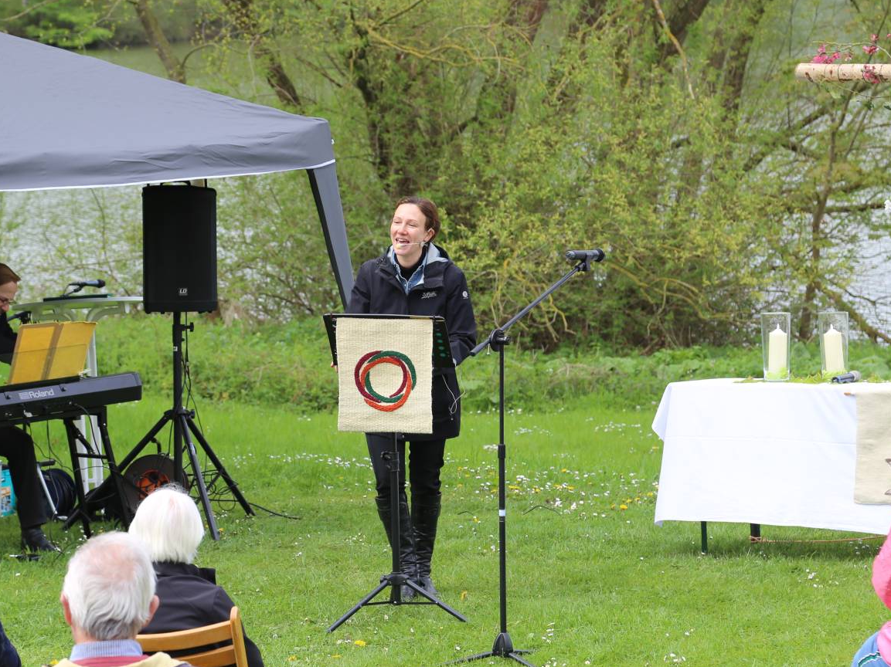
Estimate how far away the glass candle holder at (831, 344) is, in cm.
1192.2
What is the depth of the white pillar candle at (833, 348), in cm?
1192.2
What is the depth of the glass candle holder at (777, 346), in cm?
1218.0
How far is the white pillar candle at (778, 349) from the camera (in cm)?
1221.9
